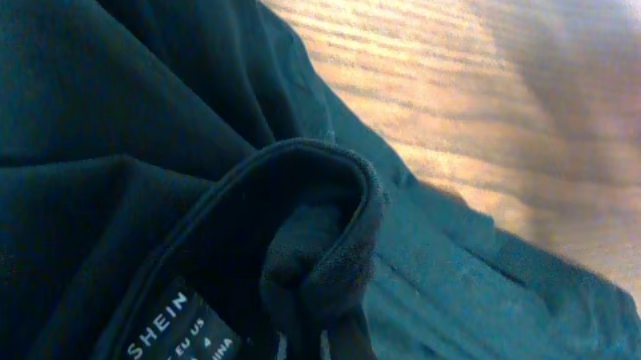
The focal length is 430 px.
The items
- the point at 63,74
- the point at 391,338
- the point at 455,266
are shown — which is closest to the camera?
the point at 63,74

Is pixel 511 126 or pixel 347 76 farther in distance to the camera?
pixel 511 126

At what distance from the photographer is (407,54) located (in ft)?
0.710

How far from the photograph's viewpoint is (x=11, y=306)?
121 millimetres

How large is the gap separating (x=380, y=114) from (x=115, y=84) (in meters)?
0.114

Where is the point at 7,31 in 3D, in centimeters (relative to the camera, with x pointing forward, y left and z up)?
(12.8, 9.9, 4.7)

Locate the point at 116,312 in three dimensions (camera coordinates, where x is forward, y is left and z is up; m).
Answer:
(0.128, 0.061, -0.040)

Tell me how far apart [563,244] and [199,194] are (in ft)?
0.683

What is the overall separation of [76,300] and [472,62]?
0.217 metres

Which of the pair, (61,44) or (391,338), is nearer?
(61,44)

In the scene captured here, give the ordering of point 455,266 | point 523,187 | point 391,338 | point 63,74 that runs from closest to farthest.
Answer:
point 63,74 → point 391,338 → point 455,266 → point 523,187

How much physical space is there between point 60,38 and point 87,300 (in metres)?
0.085

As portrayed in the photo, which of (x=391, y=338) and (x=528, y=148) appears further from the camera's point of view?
(x=528, y=148)

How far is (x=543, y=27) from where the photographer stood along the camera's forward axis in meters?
0.276

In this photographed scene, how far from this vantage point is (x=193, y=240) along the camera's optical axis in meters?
0.138

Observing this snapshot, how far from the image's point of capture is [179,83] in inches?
5.94

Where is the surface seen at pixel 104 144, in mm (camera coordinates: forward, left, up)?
(139, 72, 12)

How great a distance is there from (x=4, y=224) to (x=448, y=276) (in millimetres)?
173

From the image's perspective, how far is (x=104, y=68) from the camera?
0.140 m

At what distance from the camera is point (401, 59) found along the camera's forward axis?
0.214 metres

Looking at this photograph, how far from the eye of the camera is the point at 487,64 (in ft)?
0.801

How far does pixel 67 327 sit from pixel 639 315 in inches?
12.10

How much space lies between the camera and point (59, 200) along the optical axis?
0.421 ft
